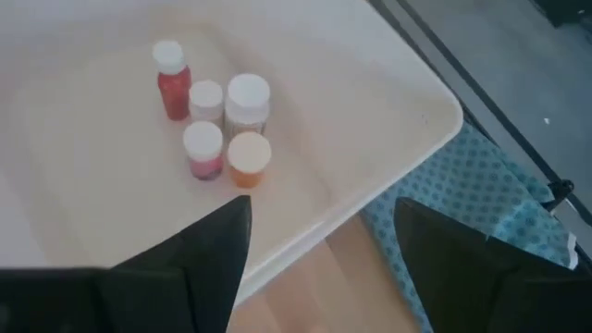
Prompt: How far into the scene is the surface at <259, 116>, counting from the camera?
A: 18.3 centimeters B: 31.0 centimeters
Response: B

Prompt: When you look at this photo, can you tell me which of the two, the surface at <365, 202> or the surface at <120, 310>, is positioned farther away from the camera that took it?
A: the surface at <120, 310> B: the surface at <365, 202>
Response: B

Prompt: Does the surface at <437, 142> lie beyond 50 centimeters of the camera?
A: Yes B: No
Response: B

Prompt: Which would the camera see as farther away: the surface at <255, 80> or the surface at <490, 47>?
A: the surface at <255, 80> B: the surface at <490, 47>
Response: B

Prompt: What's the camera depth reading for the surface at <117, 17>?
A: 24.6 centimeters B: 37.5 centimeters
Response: B

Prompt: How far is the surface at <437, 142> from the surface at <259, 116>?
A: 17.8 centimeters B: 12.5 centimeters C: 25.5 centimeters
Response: A

